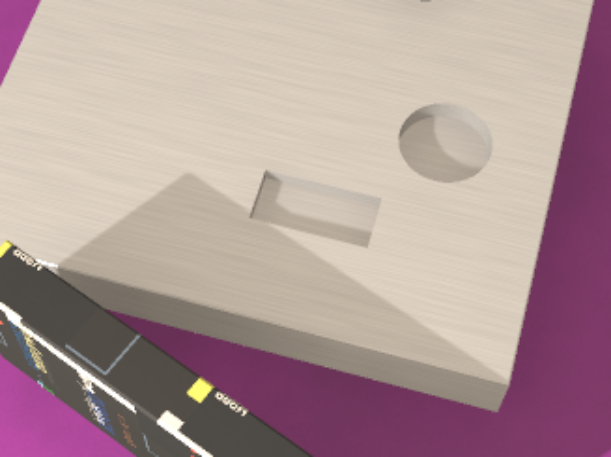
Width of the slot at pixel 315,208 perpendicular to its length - 0.017 meters
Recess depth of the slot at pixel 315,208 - 0.005 meters
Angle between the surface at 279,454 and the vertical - 90 degrees
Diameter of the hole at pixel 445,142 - 0.028 meters
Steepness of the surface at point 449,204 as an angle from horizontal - 0 degrees
